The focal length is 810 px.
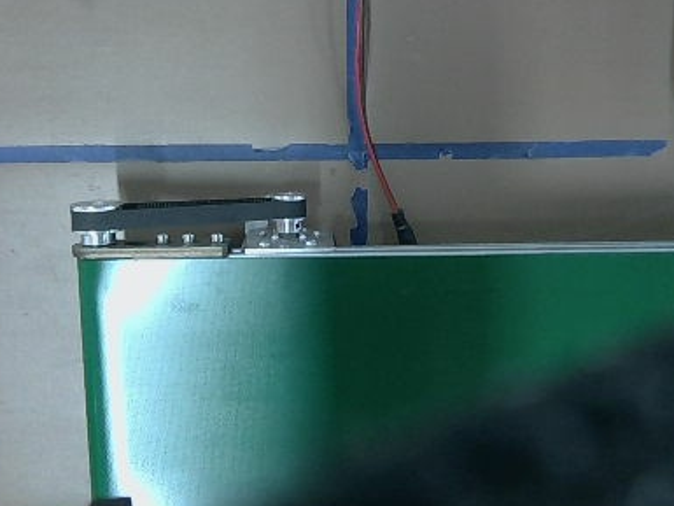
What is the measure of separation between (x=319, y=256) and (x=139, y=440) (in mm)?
139

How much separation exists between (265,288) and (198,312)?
0.04 m

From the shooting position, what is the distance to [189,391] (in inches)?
17.07

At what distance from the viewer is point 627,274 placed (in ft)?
1.42

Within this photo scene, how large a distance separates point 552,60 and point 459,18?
0.06m

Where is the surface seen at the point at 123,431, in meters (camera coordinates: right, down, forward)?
(-0.115, 0.096, 0.437)

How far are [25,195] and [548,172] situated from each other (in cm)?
31.5

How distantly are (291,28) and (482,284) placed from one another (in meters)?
0.18

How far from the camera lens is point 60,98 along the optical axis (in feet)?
1.54

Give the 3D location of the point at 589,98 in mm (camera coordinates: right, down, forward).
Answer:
(150, -92, 485)

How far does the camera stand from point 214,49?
0.47 meters

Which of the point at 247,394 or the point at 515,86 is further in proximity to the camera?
the point at 515,86

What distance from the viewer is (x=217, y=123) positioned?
0.48 metres

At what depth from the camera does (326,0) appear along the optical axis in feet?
1.53

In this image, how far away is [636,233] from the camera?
502mm

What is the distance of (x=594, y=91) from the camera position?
48.4 cm

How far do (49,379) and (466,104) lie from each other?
1.004 ft

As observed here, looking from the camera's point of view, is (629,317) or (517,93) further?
(517,93)

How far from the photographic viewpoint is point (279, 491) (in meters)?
0.45

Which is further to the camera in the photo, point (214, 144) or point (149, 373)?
point (214, 144)

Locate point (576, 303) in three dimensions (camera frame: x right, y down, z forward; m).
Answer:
(0.127, 0.027, 0.434)
